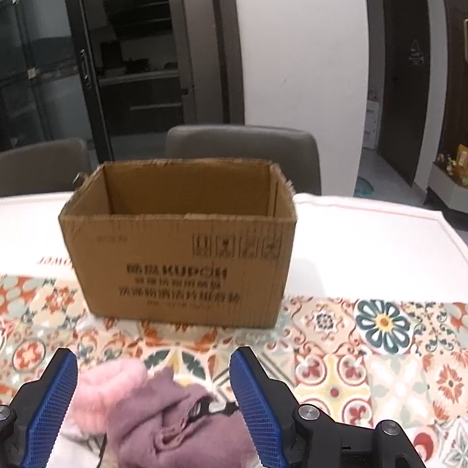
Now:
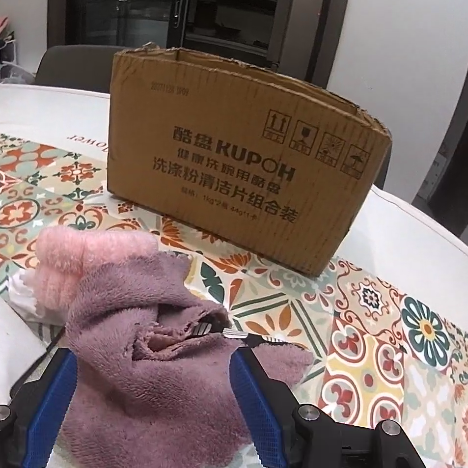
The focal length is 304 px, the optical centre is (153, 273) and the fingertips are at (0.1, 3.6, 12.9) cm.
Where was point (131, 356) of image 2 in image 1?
[155, 452]
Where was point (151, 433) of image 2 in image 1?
out of view
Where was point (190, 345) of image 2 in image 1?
[187, 433]
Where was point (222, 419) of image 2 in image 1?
out of view
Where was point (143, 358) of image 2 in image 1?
[162, 451]
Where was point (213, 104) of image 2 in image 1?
[148, 243]
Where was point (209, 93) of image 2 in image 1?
[142, 236]
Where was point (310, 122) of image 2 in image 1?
[227, 234]
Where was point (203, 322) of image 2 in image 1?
[193, 407]
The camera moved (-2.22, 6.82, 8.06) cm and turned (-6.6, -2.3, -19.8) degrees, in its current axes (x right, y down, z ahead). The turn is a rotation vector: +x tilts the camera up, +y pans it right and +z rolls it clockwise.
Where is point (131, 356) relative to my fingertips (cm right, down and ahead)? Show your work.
Same point in image 1: (155, 452)
Lens distortion: too large to triangulate
Estimated depth ≈ 13.4 cm
Right of the camera = (x - centre x) · depth / focal length = (131 - 153) · 13.4 / 304 = -1.0 cm
Down from the camera = (y - centre y) · depth / focal length = (356 - 273) · 13.4 / 304 = 3.7 cm
Offset = (right, down, depth) - fingertips = (-1.0, 3.7, 13.4) - (0.1, 3.6, 12.9) = (-1.1, 0.1, 0.5) cm
Between the fingers? yes
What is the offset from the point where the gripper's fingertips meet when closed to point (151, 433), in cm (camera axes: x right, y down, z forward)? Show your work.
Same point in image 1: out of view, so can't triangulate
Estimated depth ≈ 12.7 cm
Right of the camera ≈ -0.1 cm
Down from the camera ≈ 7.4 cm
Offset = (right, down, depth) - fingertips = (-0.1, 7.4, 12.7) - (0.1, 3.6, 12.9) = (-0.2, 3.8, -0.2) cm
Between the fingers? no
